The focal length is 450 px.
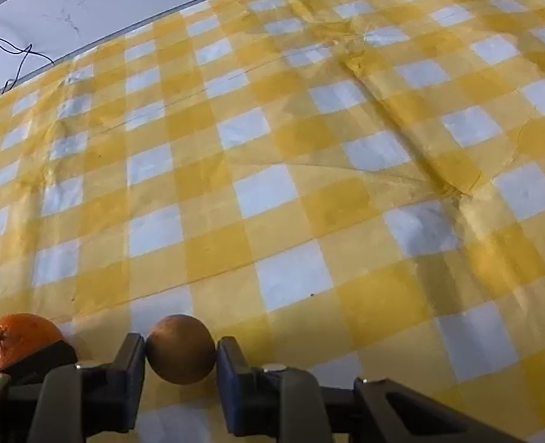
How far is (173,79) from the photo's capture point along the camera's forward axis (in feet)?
1.09

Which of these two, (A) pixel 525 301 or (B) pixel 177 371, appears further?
(A) pixel 525 301

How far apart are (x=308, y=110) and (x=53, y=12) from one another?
1466 millimetres

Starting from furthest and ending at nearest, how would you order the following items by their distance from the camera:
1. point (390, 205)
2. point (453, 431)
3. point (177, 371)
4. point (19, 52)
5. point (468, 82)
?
point (19, 52) > point (468, 82) > point (390, 205) > point (177, 371) > point (453, 431)

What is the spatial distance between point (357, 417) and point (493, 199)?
0.15 meters

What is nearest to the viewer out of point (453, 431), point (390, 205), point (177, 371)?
point (453, 431)

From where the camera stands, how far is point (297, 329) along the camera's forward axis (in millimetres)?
182

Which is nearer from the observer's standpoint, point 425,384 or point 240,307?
point 425,384

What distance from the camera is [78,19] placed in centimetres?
138.6

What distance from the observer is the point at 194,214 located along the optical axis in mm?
237

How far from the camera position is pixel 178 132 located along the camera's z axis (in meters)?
0.29

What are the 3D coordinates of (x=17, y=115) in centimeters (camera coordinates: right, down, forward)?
(-23.6, -10.3, 37.3)

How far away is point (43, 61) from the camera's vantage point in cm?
143.5

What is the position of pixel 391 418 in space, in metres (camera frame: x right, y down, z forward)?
(0.023, 0.035, 0.077)

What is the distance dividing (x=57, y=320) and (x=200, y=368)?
0.12 metres

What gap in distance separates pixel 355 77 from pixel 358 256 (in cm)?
14.0

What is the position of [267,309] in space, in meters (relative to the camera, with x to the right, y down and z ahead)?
(-0.002, 0.037, 0.191)

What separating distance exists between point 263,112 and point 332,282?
5.15 inches

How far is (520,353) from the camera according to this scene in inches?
6.01

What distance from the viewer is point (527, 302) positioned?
16.5cm

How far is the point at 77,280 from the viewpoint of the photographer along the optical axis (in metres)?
0.23

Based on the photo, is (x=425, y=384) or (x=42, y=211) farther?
(x=42, y=211)

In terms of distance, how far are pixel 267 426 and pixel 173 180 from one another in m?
0.18
